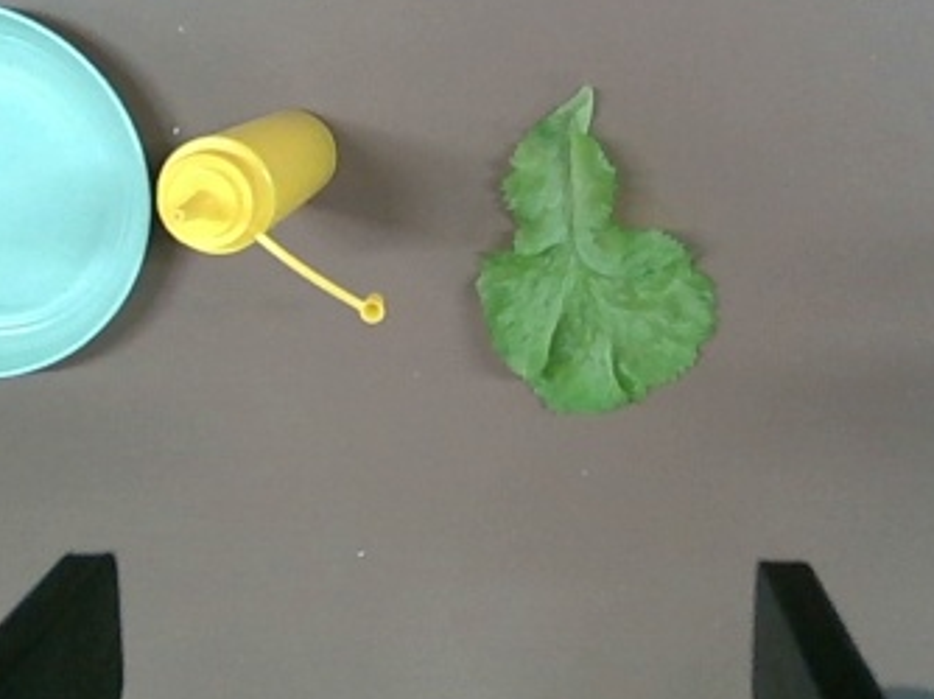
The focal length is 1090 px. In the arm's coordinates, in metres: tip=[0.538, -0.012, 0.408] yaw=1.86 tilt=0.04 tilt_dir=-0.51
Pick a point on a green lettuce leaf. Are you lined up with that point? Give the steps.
Green lettuce leaf: pixel (602, 311)
Where the gripper would land: (514, 194)
Offset right in the image ≈ 0.045 m
Offset up in the image ≈ -0.062 m
Image right, in the arm's axes = (cos(yaw), sin(yaw)) = (cos(1.86), sin(1.86)) = (-0.285, 0.958)
Image up, in the arm's axes = (-sin(yaw), cos(yaw)) = (-0.958, -0.285)
Move = offset right × image right + offset up × image up = 0.045 × (-0.285, 0.958) + (-0.062) × (-0.958, -0.285) = (0.047, 0.061) m
New position = tip + move = (0.538, -0.012) + (0.047, 0.061) = (0.585, 0.049) m
Length of the move = √(0.047² + 0.061²) = 0.077 m
Lined up (within 0.02 m)? 0.077 ≥ 0.02, so no
